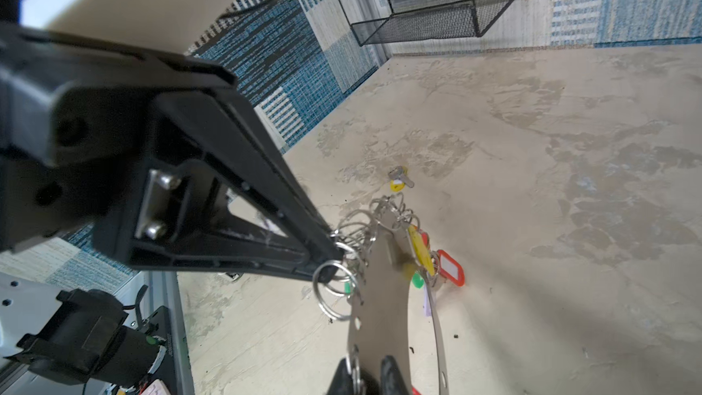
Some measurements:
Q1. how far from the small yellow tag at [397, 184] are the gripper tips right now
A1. 13.1 inches away.

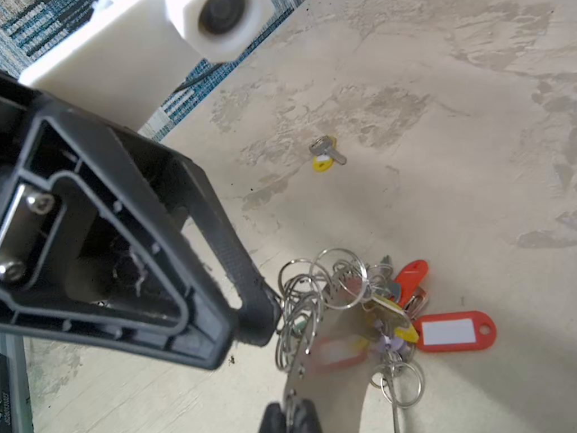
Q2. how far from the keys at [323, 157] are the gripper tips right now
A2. 12.8 inches away.

